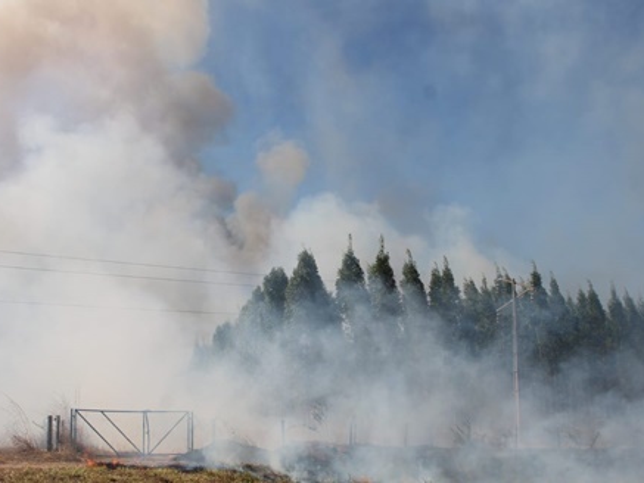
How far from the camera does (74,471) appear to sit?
20.3 m

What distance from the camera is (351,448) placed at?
30710mm

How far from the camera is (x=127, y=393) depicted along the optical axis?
133ft

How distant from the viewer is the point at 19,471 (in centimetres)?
1996

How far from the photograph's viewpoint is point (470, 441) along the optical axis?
37.4 metres

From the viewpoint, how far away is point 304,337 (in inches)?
1519

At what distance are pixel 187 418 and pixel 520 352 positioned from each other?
22.7m

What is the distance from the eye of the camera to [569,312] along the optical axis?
50842 millimetres

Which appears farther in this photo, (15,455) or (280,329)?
(280,329)

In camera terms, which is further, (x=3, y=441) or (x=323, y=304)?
(x=323, y=304)

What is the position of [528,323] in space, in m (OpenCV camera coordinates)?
(13.12, 5.21, 48.44)

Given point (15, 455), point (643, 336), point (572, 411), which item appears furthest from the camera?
point (643, 336)

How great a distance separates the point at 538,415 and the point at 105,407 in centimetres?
2493

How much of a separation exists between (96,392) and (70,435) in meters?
11.2

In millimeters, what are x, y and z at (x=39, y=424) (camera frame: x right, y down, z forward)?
(-11817, 7669, 31464)

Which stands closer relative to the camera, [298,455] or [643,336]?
[298,455]

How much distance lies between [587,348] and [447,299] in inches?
462

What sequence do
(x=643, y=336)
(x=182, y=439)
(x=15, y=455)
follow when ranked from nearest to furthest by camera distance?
(x=15, y=455)
(x=182, y=439)
(x=643, y=336)

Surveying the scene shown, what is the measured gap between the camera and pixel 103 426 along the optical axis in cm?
3593

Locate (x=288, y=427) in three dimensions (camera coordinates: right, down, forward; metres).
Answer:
(-1.71, 9.41, 38.19)

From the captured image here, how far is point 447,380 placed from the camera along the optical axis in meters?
41.8

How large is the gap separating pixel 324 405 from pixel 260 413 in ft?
10.8

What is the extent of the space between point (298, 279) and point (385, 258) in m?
5.24
